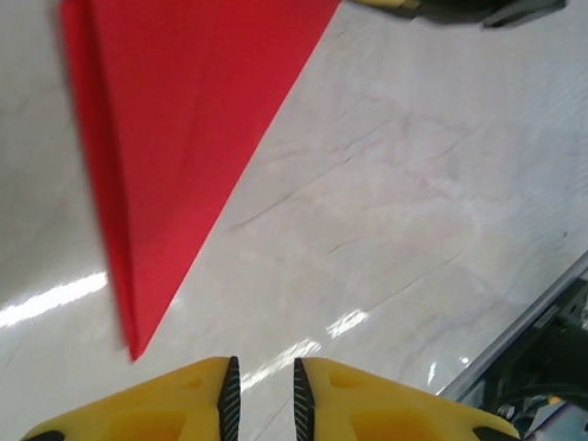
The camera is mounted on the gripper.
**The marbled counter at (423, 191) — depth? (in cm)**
22.8 cm from the camera.

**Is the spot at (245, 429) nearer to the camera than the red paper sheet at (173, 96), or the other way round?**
The red paper sheet at (173, 96) is closest.

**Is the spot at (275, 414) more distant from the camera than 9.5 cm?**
yes

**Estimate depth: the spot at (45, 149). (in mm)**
It's 102 mm away.

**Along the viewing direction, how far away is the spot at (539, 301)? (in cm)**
Approximately 40.9 cm.

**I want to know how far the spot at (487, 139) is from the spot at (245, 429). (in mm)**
It's about 197 mm.

